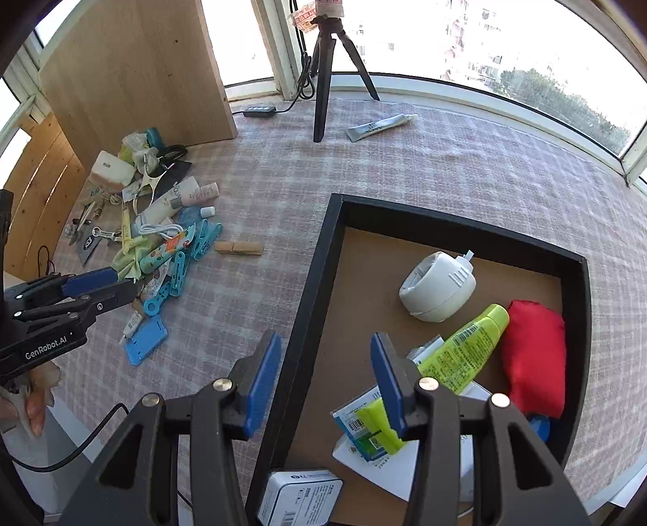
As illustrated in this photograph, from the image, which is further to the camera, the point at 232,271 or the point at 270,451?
the point at 232,271

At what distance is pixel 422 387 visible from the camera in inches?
2.84

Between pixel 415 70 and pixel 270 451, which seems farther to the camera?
pixel 415 70

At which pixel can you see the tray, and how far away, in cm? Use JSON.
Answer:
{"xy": [307, 293], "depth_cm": 21.1}

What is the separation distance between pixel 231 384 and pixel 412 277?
19.6 centimetres

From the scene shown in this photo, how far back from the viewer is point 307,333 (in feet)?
0.660

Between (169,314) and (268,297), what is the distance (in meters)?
0.137

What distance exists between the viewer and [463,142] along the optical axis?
0.317 meters

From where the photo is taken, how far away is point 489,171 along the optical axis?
29.2cm

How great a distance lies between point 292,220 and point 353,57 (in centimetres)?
26.5

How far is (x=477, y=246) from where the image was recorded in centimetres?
23.3

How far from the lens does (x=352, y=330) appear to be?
23.8 centimetres

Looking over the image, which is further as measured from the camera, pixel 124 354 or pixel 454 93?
pixel 454 93

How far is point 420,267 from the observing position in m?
0.229

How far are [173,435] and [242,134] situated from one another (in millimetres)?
434

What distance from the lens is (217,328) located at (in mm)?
256

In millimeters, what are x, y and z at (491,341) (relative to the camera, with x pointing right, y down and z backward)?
(142, 65, -172)

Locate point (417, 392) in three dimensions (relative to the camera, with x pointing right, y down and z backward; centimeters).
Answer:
(3.1, 4.2, -7.1)
